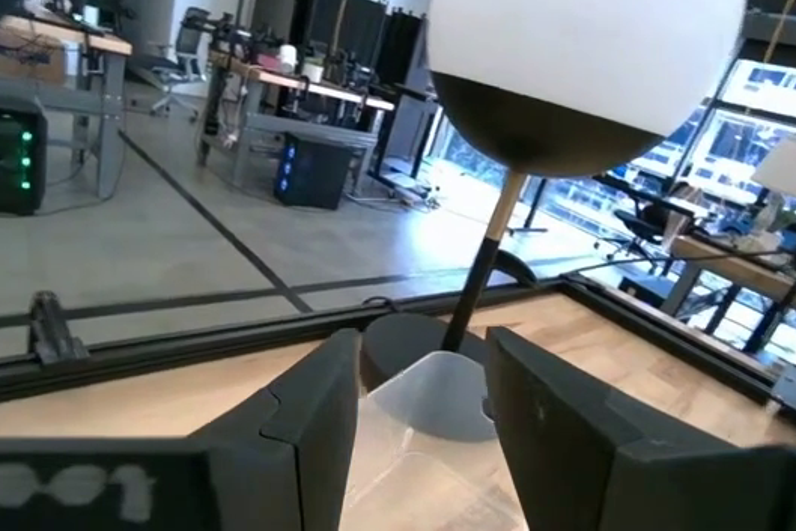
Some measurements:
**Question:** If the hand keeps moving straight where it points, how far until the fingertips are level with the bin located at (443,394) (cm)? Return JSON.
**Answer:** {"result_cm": 21.1}

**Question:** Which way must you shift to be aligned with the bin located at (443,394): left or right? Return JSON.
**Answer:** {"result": "right"}

